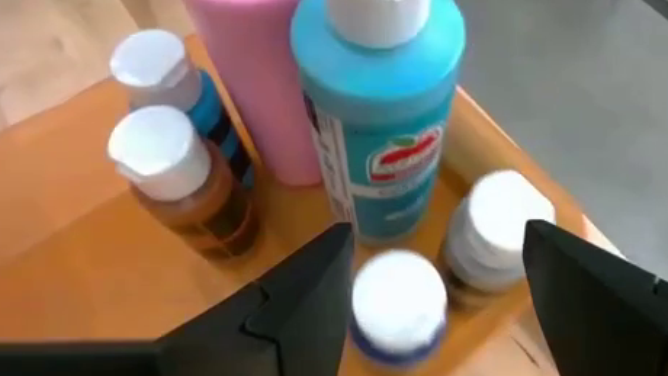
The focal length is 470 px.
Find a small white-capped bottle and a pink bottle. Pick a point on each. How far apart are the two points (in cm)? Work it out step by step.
Small white-capped bottle: at (397, 307), depth ~ 13.1 cm
Pink bottle: at (256, 26), depth ~ 14.3 cm
Offset across the image ~ 9.2 cm
Depth offset = 14.3 - 13.1 = 1.2 cm
Distance = sqrt(offset across the image**2 + depth offset**2) = sqrt(9.2**2 + 1.2**2) = 9.3 cm
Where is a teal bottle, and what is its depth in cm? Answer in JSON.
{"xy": [382, 84], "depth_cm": 12.3}
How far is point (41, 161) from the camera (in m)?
0.20
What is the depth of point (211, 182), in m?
0.17
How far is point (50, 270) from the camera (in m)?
0.23
